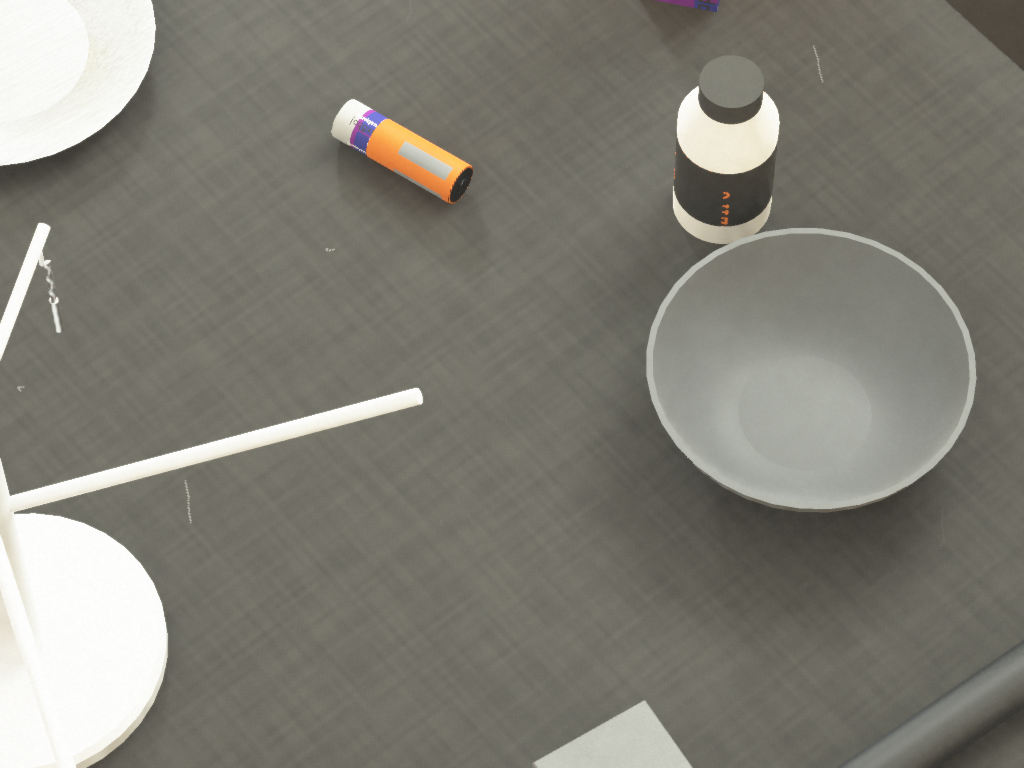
1. How much distance separates the camera from the battery @ (402, 151)? Roughly is fine.
About 175 centimeters.
2. Depth estimate for the bottle @ (725, 153), please. Roughly is fine.
About 169 centimeters.
3. depth from camera for the bowl @ (810, 369)
Roughly is fine.
About 171 centimeters.
4. the depth at point (135, 48)? Roughly is fine.
About 179 centimeters.
5. What's the camera depth reading for point (275, 431)? Roughly is fine.
About 147 centimeters.
6. please estimate depth for point (15, 672)
Roughly is fine.
About 161 centimeters.
